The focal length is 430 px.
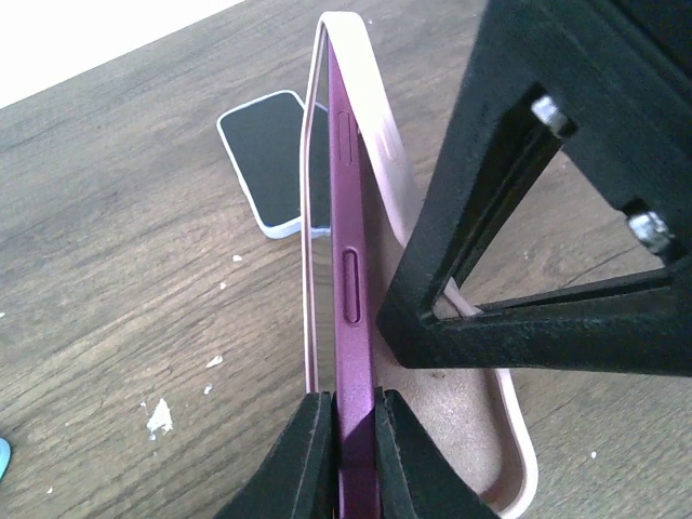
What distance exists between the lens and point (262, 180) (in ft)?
1.046

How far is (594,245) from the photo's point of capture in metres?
0.257

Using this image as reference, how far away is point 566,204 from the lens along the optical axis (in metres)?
0.277

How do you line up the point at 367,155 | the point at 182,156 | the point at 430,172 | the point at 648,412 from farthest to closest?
1. the point at 182,156
2. the point at 430,172
3. the point at 648,412
4. the point at 367,155

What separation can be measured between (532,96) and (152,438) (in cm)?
25.6

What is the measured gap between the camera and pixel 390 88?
1.226ft

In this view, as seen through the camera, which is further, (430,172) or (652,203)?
(430,172)

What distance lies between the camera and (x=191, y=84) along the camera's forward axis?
43.3 centimetres

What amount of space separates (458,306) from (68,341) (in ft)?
0.944

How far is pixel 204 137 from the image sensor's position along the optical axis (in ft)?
1.248

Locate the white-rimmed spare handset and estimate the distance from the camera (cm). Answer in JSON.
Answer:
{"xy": [265, 157], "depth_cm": 33.3}

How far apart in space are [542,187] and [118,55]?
1.625ft

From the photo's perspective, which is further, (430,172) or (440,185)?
(430,172)

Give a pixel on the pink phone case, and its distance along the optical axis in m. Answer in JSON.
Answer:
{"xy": [382, 141], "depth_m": 0.105}

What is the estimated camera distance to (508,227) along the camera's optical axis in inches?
10.83

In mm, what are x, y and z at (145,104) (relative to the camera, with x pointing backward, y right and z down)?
(-427, -209, -162)

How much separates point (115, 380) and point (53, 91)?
0.392 m

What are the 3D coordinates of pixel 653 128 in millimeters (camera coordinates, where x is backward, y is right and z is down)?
(-50, 36, -16)

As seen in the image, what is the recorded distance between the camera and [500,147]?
0.071 metres
